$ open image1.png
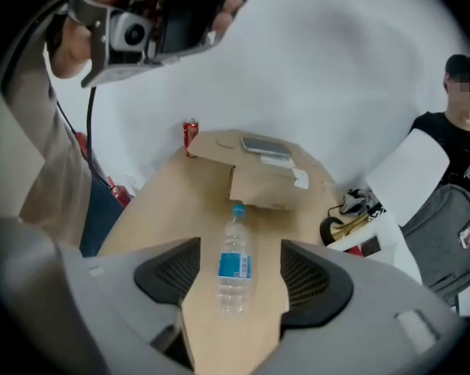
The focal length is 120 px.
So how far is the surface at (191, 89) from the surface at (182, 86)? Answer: ~3.1 cm
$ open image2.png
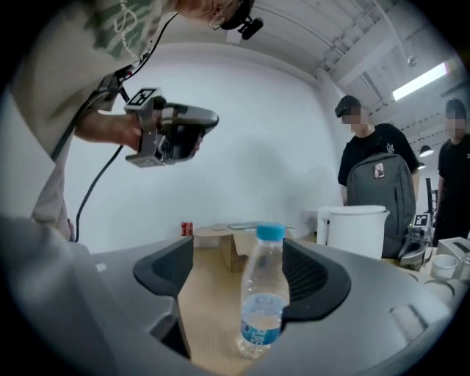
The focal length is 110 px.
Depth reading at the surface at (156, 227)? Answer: ~48.5 cm
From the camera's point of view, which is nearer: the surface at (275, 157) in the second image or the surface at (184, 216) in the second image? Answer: the surface at (184, 216) in the second image
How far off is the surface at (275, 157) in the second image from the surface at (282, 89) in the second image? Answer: ~77.7 cm
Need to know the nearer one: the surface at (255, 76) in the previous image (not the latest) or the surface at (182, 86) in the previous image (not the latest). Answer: the surface at (255, 76) in the previous image (not the latest)
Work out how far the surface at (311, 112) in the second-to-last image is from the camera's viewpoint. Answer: ~31.0 cm
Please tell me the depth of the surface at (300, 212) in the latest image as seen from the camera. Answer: ~67.5 cm
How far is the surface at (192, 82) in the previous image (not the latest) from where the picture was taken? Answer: ~30.0 cm
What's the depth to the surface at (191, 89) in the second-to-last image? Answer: ~31.6 cm
